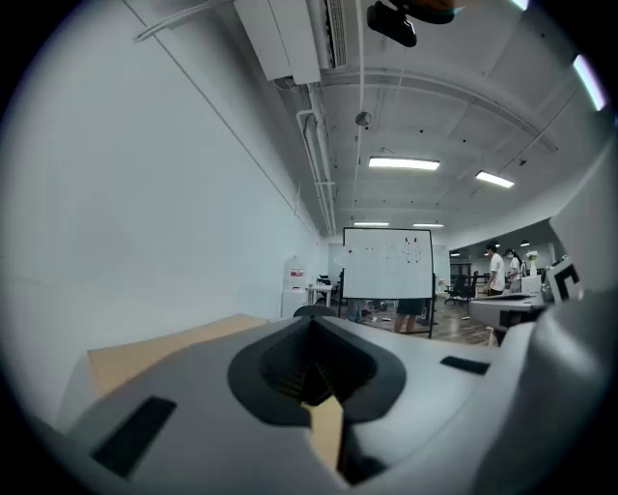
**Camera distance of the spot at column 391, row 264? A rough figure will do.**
Around 1.59m.

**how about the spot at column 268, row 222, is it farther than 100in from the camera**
No.

